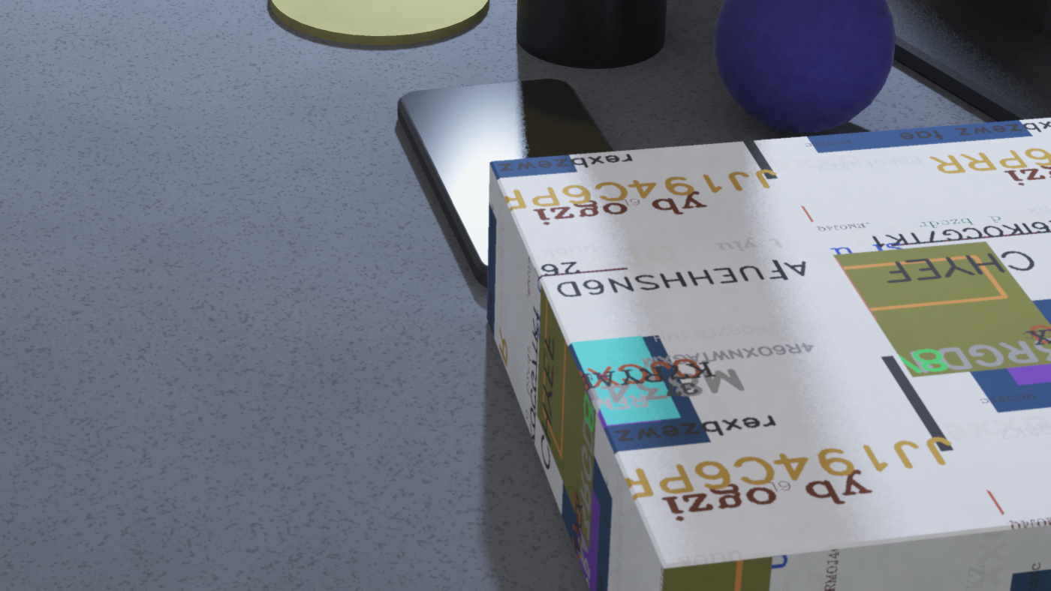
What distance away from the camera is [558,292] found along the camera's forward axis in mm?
656

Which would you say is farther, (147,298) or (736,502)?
(147,298)

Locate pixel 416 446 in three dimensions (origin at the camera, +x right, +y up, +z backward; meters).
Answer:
(-0.032, -0.045, -0.692)

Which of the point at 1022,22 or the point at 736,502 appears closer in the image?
the point at 736,502

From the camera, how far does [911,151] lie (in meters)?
0.74

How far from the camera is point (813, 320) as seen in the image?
0.65 m

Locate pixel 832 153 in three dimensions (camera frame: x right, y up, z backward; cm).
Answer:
(9.6, 4.5, -73.4)

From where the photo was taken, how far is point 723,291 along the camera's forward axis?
25.93 inches

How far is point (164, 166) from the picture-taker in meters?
0.84

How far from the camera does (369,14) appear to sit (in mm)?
950

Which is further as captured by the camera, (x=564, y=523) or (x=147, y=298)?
(x=147, y=298)

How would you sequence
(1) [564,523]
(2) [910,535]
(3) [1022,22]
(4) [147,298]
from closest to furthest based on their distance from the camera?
(2) [910,535], (1) [564,523], (4) [147,298], (3) [1022,22]

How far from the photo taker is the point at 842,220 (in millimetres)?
696

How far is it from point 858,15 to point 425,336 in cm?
21.0

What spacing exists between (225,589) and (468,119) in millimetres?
277

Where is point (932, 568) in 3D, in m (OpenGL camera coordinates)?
(0.098, -0.066, -0.567)

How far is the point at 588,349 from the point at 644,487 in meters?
0.07

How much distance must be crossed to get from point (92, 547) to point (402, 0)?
37.6 centimetres

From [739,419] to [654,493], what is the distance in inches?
1.61

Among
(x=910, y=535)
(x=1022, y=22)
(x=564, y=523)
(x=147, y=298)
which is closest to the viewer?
(x=910, y=535)

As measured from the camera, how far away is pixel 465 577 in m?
0.64

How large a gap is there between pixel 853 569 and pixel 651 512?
5.0 cm

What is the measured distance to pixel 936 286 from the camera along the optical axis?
66.4 centimetres
